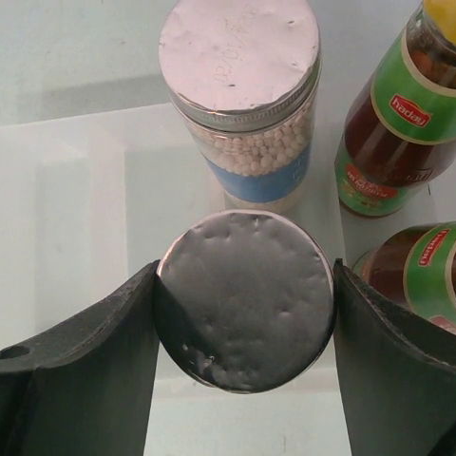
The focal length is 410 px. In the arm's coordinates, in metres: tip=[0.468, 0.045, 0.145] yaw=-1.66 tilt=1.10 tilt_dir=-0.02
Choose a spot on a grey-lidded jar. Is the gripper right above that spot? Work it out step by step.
Grey-lidded jar: at (238, 47)
Going straight down, the gripper lands at: (247, 274)
Offset right in the image ~ 0.000 m
Offset up in the image ~ 0.075 m
Image right, in the arm's axes = (cos(yaw), sin(yaw)) = (cos(-1.66), sin(-1.66)) = (-0.089, -0.996)
Image up, in the arm's axes = (-sin(yaw), cos(yaw)) = (0.996, -0.089)
Move = offset right * image right + offset up * image up = 0.000 * (-0.089, -0.996) + 0.075 * (0.996, -0.089) = (0.075, -0.007) m
Target = tip + move = (0.468, 0.045) + (0.075, -0.007) = (0.543, 0.038) m
Length of the move = sqrt(0.075**2 + (-0.007)**2) = 0.075 m
Lined up (within 0.02 m)? 0.075 >= 0.02, so no
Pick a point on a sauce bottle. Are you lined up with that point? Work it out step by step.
Sauce bottle: at (421, 104)
Going straight down, the gripper lands at: (247, 274)
Offset right in the image ~ 0.060 m
Offset up in the image ~ 0.053 m
Image right, in the arm's axes = (cos(yaw), sin(yaw)) = (cos(-1.66), sin(-1.66)) = (-0.089, -0.996)
Image up, in the arm's axes = (-sin(yaw), cos(yaw)) = (0.996, -0.089)
Move = offset right * image right + offset up * image up = 0.060 * (-0.089, -0.996) + 0.053 * (0.996, -0.089) = (0.047, -0.064) m
Target = tip + move = (0.468, 0.045) + (0.047, -0.064) = (0.515, -0.019) m
Length of the move = sqrt(0.047**2 + (-0.064)**2) = 0.079 m
Lined up (within 0.02 m)? 0.079 >= 0.02, so no
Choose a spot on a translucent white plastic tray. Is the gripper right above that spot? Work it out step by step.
Translucent white plastic tray: at (96, 182)
Going straight down, the gripper lands at: (247, 274)
Offset right in the image ~ -0.132 m
Offset up in the image ~ 0.081 m
Image right, in the arm's axes = (cos(yaw), sin(yaw)) = (cos(-1.66), sin(-1.66)) = (-0.089, -0.996)
Image up, in the arm's axes = (-sin(yaw), cos(yaw)) = (0.996, -0.089)
Move = offset right * image right + offset up * image up = -0.132 * (-0.089, -0.996) + 0.081 * (0.996, -0.089) = (0.092, 0.124) m
Target = tip + move = (0.468, 0.045) + (0.092, 0.124) = (0.560, 0.169) m
Length of the move = sqrt(0.092**2 + 0.124**2) = 0.154 m
Lined up (within 0.02 m)? 0.154 >= 0.02, so no
